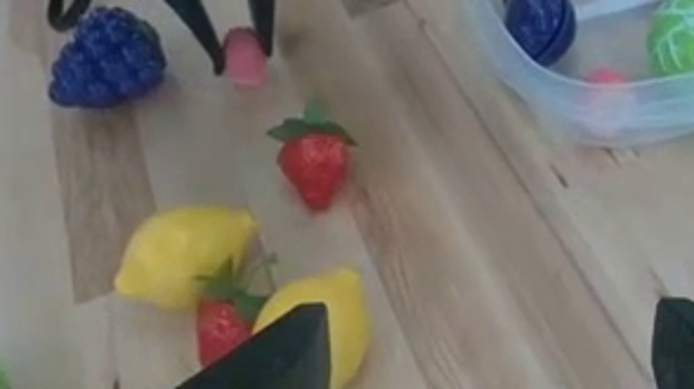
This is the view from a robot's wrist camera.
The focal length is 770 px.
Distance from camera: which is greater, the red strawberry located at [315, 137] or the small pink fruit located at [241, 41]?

It would be the small pink fruit.

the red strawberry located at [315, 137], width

It's about 0.035 m across.

